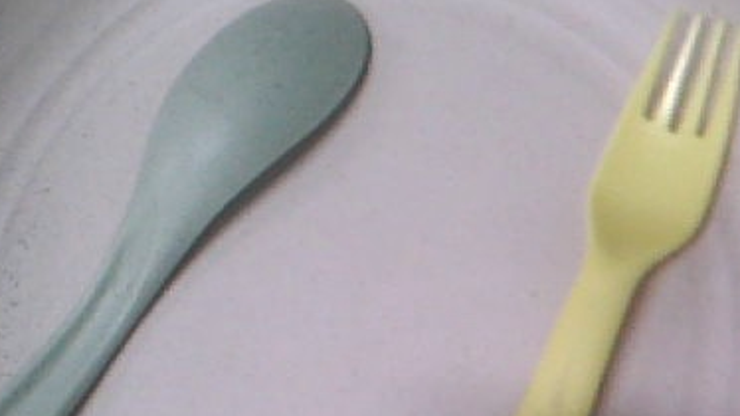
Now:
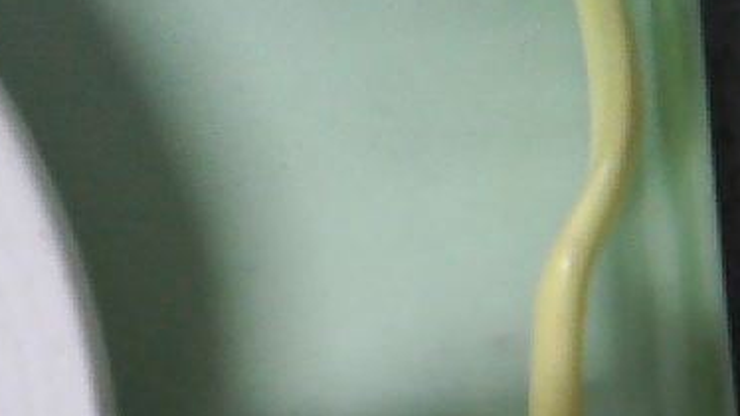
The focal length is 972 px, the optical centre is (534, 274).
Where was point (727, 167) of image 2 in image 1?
out of view
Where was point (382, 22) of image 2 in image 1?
out of view
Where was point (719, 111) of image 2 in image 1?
out of view
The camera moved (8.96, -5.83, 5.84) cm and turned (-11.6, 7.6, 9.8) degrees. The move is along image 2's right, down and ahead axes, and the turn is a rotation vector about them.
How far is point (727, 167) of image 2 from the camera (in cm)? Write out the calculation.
In image 1: out of view, so can't triangulate
Depth ≈ 14.7 cm
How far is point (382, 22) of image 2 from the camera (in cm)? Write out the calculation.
In image 1: out of view, so can't triangulate
Depth ≈ 14.7 cm
